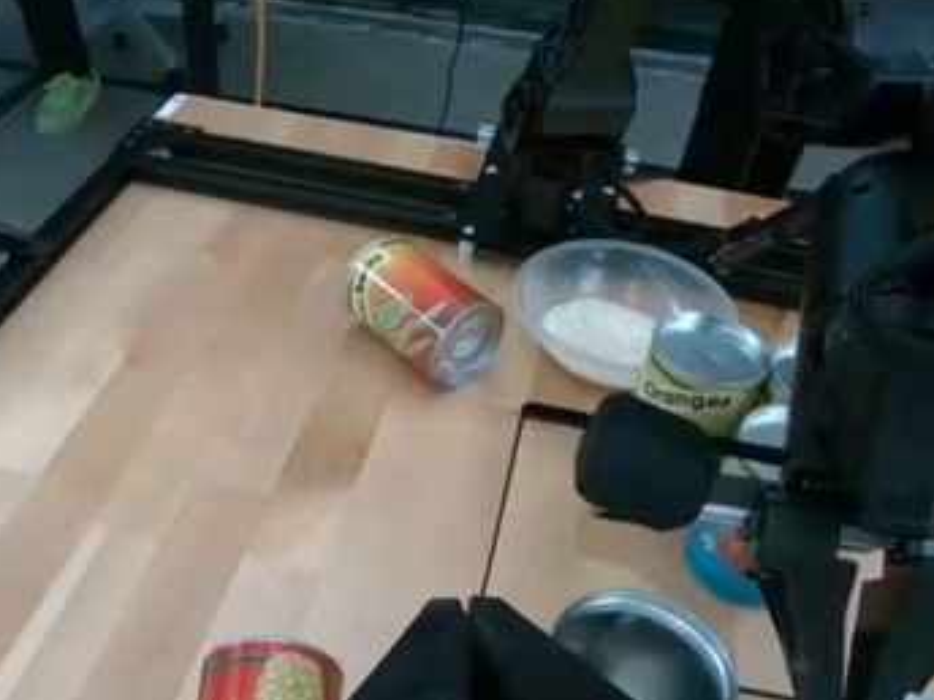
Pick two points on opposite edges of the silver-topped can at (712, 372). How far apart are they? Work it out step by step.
Actual size ≈ 6.7 cm
Edges: (653, 342), (759, 397)
Apparent size = √((759 − 653)² + (397 − 342)²) = 119 px
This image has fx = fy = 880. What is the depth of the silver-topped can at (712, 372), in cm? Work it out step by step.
Distance from the camera = focal length × actual size ÷ apparent size = 880 × 6.7 ÷ 119 = 49.5 cm
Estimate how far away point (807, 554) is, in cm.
28.3
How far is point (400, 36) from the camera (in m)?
3.069
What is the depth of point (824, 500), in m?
0.282
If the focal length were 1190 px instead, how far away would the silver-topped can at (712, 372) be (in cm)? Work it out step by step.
Distance from the camera = focal length × actual size ÷ apparent size = 1190 × 6.7 ÷ 119 = 67.0 cm
